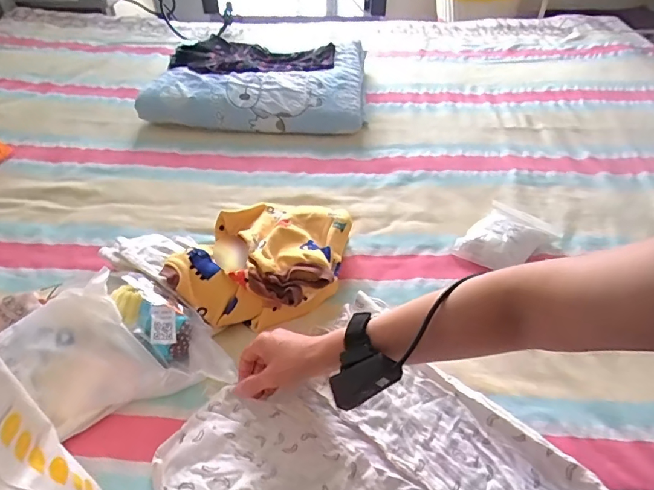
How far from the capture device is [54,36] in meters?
1.401

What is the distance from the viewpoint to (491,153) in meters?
0.950

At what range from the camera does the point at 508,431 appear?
1.629ft

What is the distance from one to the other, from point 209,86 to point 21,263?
535 mm

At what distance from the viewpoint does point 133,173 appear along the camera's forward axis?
90.5 centimetres

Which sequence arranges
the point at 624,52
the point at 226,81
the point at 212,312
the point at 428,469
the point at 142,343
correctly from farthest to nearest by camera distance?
the point at 624,52, the point at 226,81, the point at 212,312, the point at 142,343, the point at 428,469

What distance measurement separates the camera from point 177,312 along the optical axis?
22.41 inches

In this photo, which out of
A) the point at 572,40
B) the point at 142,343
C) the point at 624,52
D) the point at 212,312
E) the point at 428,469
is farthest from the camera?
the point at 572,40

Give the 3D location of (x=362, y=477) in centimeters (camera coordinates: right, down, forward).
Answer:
(3.7, 24.2, 46.9)

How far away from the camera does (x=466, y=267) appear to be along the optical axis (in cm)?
70.3

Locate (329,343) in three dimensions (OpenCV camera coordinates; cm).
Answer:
(0.3, 10.4, 47.4)

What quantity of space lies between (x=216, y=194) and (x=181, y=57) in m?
0.467

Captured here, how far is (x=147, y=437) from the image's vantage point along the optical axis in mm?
526

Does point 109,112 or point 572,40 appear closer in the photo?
point 109,112

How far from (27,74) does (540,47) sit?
4.985 ft

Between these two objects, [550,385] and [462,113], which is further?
[462,113]

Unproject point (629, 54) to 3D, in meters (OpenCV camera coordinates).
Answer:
(0.889, -0.562, 1.325)

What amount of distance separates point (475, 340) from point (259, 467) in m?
0.265

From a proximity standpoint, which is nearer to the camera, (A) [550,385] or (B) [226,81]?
(A) [550,385]

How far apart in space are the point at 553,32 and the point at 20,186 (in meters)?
1.655

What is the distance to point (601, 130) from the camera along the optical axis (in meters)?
1.039

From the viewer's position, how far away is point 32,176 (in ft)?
2.956

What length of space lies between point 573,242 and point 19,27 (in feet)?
5.510
